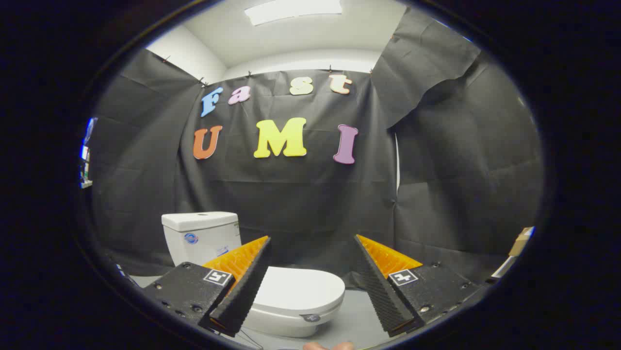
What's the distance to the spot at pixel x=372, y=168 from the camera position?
The spot at pixel x=372, y=168 sits about 964 millimeters away.
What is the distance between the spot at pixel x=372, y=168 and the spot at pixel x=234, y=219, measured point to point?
Around 863 millimeters, point to point.
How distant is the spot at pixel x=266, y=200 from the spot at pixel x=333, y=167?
516 millimeters or so.
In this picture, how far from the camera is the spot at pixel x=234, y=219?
614 millimeters, roughly.
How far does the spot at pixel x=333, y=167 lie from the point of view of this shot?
Close to 1012 millimeters.
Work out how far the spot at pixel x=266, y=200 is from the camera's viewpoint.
It's 1009 millimeters away.
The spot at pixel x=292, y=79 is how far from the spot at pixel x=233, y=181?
Somewhere around 1074 millimeters.
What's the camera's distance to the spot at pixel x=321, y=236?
About 980 millimeters.
